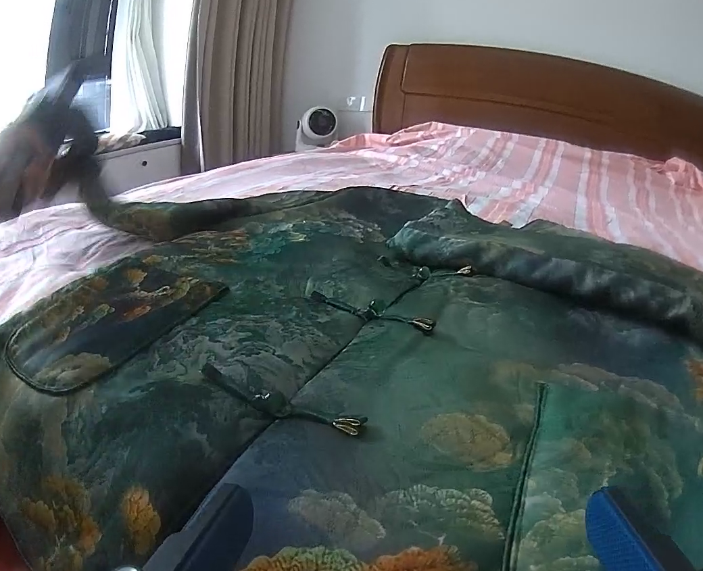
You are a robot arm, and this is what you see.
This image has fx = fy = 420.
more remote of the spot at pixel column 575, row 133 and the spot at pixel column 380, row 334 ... The spot at pixel column 575, row 133
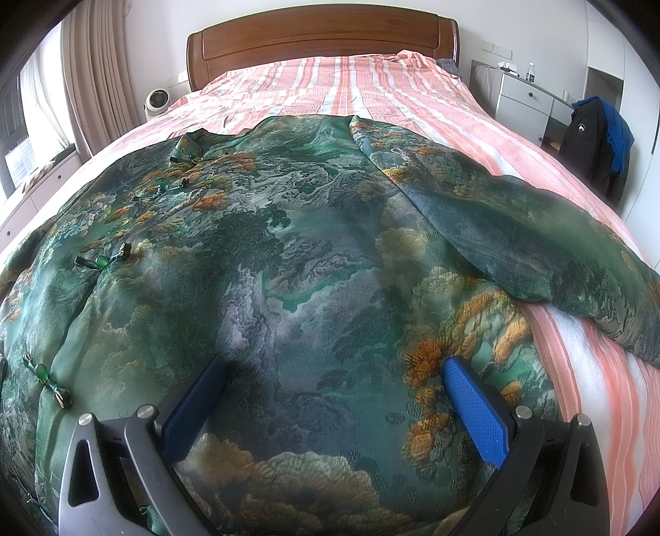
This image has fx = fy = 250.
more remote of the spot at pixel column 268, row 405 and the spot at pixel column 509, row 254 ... The spot at pixel column 509, row 254
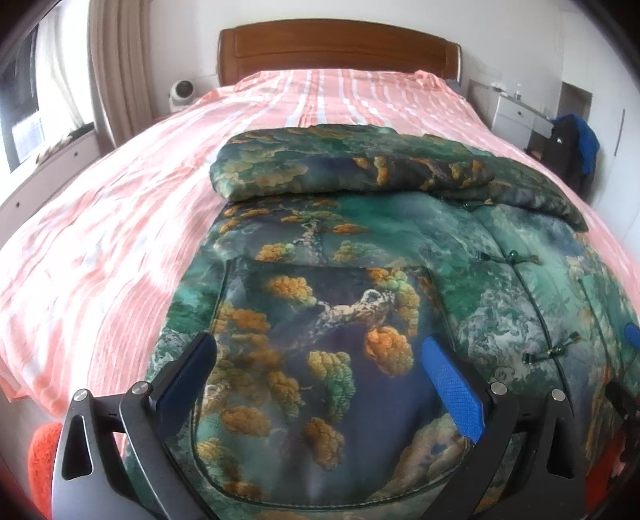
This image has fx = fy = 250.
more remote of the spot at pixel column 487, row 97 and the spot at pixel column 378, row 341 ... The spot at pixel column 487, row 97
